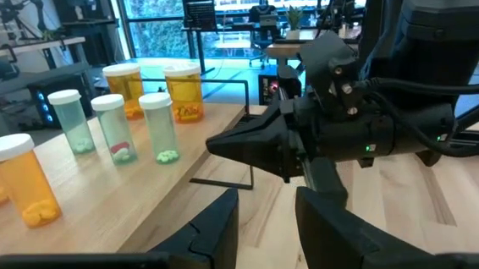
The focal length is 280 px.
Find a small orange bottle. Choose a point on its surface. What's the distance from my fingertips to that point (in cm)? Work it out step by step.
Where the fingertips would meet: at (266, 200), depth ≈ 11.0 cm
Small orange bottle: at (6, 152), depth ≈ 16.2 cm
Ahead = object depth − fingertip depth = 16.2 − 11.0 = 5.2 cm
Right of the fingertips ≈ -15.1 cm
Down from the fingertips ≈ -1.9 cm
Straight-line distance = √(ahead² + right² + down²) = √(5.2² + (-15.1)² + (-1.9)²) = 16.1 cm
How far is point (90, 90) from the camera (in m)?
3.227
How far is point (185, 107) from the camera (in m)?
0.333
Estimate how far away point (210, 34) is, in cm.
411.4
